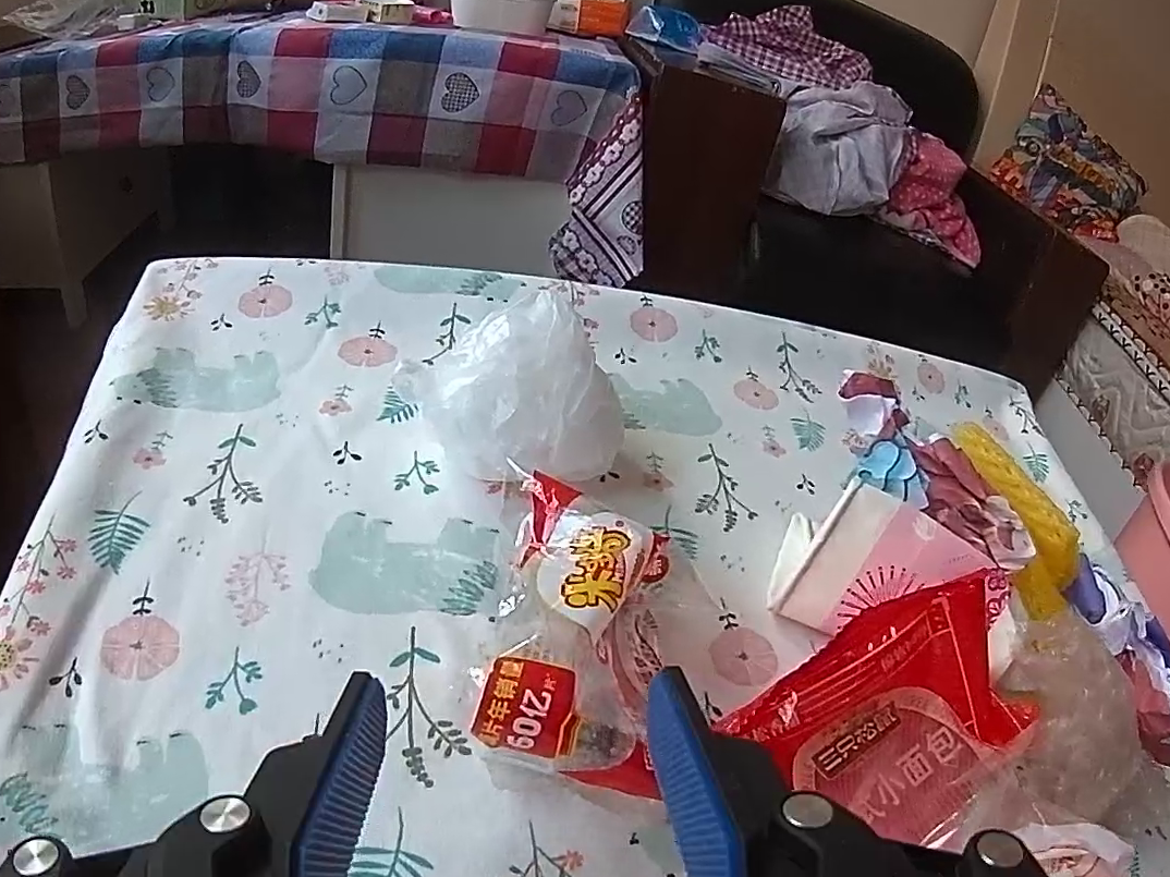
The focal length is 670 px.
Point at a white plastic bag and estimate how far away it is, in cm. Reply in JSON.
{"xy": [527, 390], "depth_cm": 20.0}
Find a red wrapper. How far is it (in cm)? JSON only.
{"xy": [887, 717], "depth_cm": 16.7}
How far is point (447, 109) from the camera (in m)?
0.780
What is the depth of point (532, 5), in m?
0.835
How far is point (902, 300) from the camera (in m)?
0.908
